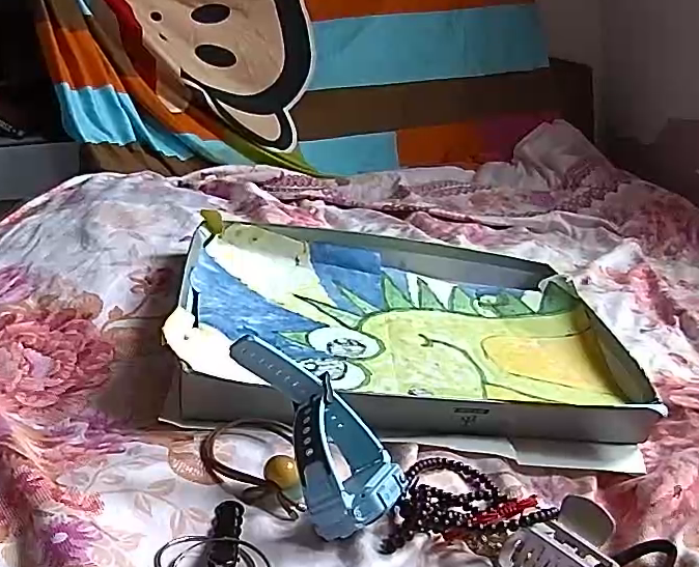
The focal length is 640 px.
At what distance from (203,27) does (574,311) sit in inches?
55.16

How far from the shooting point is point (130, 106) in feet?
4.507

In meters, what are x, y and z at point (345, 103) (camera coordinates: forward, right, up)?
(1.772, 0.005, 0.514)

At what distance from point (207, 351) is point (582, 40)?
6.655ft

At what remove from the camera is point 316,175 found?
1.667 m

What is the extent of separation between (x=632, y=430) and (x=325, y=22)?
5.112 ft

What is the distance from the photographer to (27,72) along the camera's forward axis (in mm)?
1330

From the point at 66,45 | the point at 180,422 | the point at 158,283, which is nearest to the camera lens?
the point at 180,422

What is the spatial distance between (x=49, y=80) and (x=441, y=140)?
1075 mm

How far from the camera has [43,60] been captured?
128.5cm

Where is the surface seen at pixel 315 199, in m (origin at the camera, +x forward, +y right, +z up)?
(1.398, -0.070, 0.185)

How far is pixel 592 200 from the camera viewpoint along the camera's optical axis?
60.89 inches

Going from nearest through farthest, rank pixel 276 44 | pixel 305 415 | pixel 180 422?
pixel 305 415, pixel 180 422, pixel 276 44

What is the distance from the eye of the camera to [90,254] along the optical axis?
0.556 metres

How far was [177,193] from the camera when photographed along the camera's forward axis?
83.1 centimetres

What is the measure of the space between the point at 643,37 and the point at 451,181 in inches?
35.46

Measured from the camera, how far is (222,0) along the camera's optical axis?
161.6 centimetres

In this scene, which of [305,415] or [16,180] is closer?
[305,415]

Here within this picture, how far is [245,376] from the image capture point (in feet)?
1.329

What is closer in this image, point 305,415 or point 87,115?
point 305,415

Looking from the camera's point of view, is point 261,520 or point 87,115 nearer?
point 261,520

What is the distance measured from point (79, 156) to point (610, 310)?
1084 mm

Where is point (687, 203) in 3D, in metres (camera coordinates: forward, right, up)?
(1.399, 0.824, 0.230)
